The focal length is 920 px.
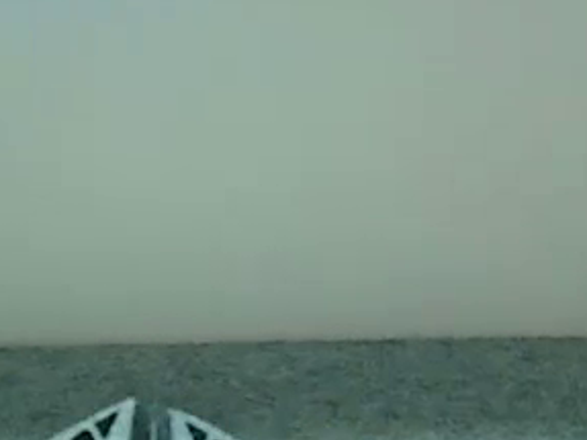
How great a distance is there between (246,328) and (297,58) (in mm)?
162

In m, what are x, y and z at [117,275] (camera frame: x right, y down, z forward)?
(-0.100, 0.031, 0.517)

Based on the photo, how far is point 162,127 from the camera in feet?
1.58

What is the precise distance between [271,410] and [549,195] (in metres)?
0.19

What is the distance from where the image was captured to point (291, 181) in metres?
0.50

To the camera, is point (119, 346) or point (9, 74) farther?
point (119, 346)

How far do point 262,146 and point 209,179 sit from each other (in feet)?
0.11

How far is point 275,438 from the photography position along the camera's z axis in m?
0.45

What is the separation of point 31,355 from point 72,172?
112mm

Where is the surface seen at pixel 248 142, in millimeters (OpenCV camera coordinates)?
(-24, -41, 487)

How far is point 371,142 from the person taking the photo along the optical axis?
1.608ft

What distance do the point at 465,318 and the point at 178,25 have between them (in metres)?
0.23

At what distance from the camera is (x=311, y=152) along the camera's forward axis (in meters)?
0.49

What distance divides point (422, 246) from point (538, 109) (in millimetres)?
95

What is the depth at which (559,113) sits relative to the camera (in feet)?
1.60

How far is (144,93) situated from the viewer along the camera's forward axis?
0.47 metres

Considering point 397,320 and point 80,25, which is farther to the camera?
point 397,320

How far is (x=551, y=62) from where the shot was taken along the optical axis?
47.5cm

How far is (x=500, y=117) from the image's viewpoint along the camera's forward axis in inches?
19.18

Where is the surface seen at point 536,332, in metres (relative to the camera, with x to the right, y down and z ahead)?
(0.140, 0.065, 0.544)

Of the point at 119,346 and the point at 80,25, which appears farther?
the point at 119,346
